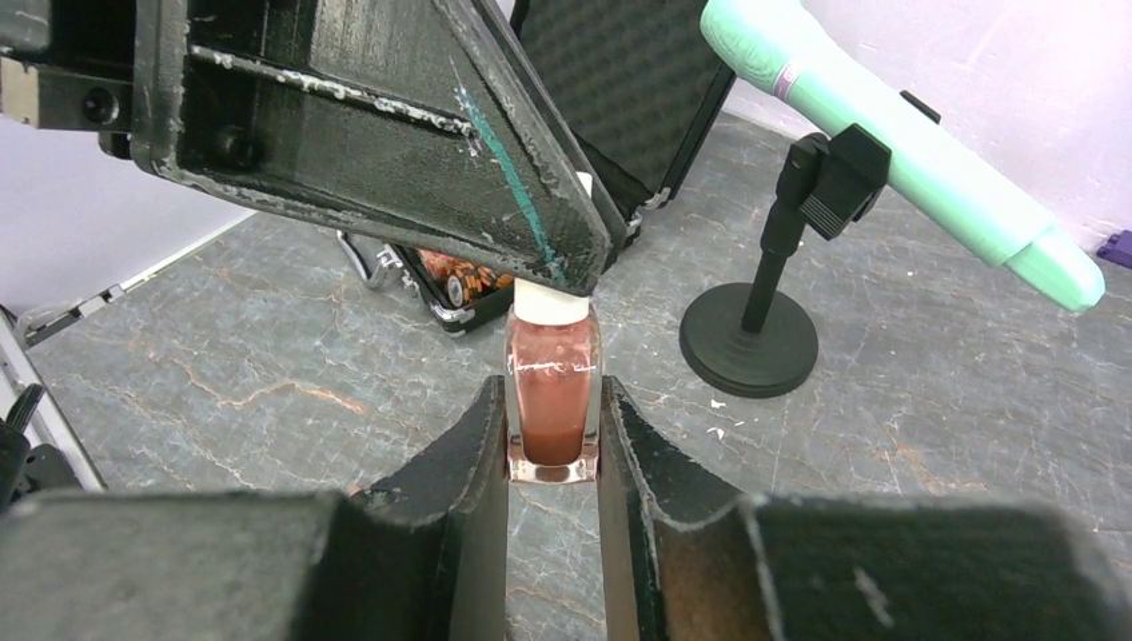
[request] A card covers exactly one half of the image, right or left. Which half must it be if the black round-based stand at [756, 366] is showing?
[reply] left
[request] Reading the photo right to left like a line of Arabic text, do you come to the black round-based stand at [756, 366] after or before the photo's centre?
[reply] before
